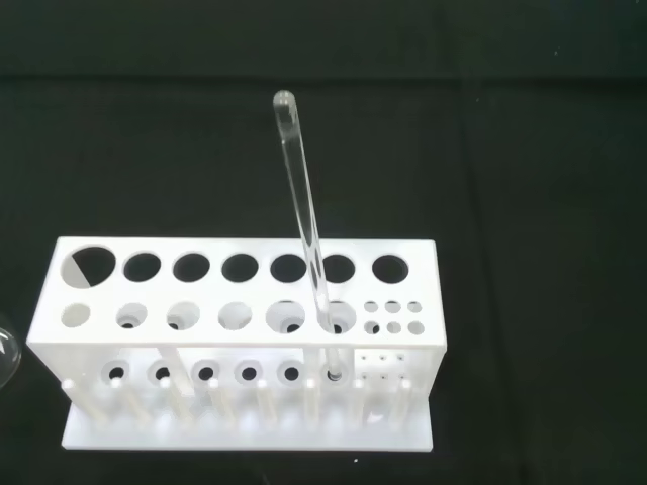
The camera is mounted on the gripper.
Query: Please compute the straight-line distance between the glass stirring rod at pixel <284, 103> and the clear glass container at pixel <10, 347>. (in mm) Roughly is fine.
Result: 308 mm
